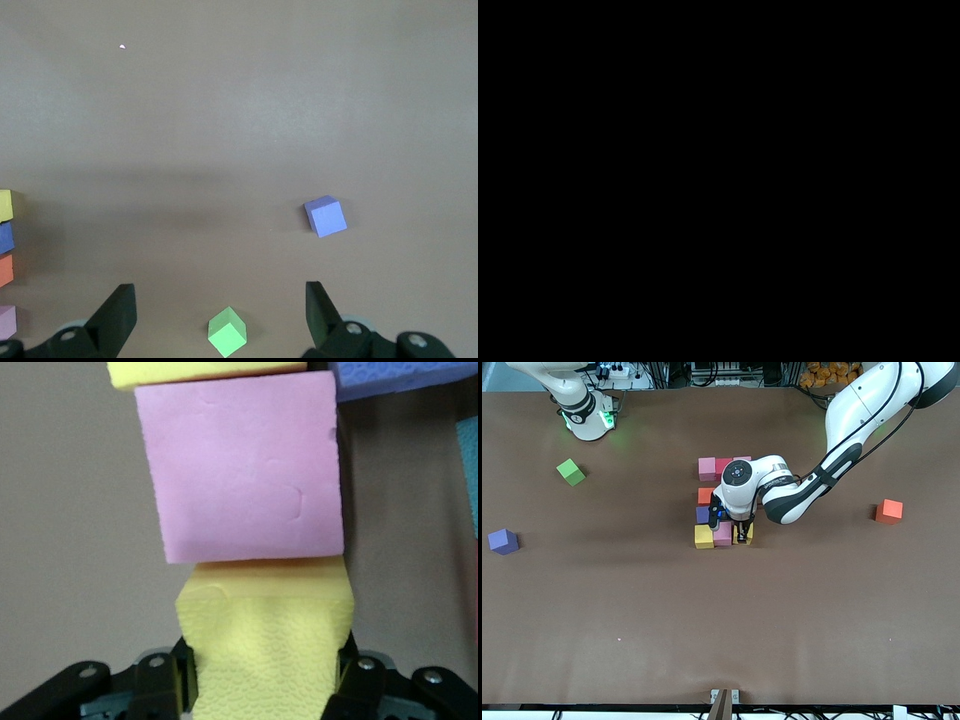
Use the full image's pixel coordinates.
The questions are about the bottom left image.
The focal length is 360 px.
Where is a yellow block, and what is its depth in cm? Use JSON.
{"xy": [269, 650], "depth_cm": 12.1}
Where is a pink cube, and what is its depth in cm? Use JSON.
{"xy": [245, 466], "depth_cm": 11.6}
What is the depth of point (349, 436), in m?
0.17
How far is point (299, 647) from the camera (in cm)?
12.1
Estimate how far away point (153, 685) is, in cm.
9.8
